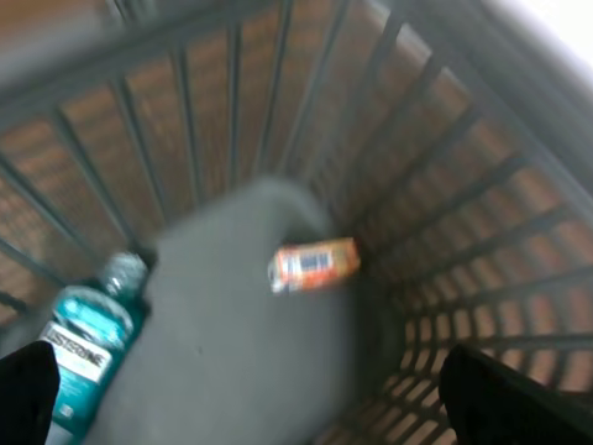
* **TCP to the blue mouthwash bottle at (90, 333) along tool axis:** 7.3 inches
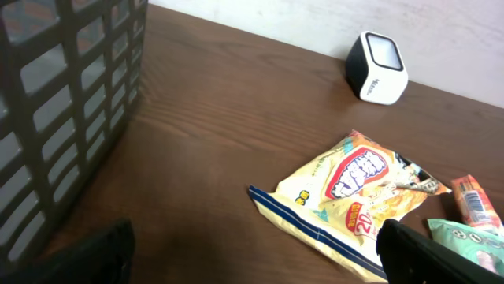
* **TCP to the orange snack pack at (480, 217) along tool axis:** 5.8 inches
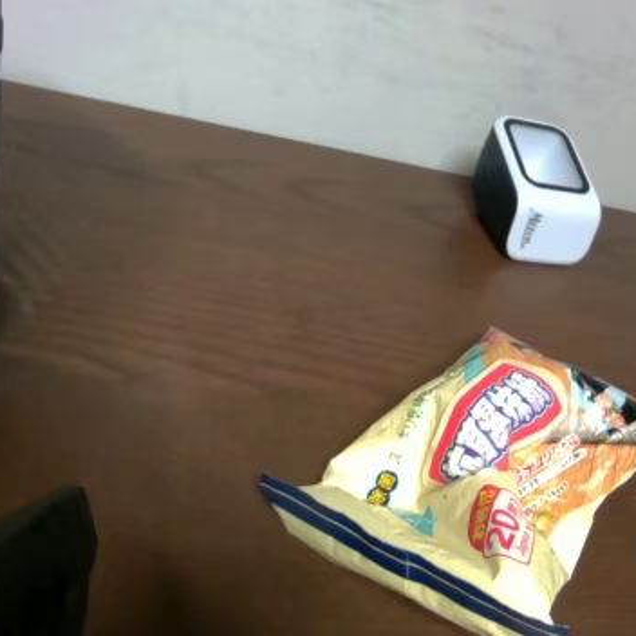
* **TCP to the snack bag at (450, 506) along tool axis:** 4.7 inches
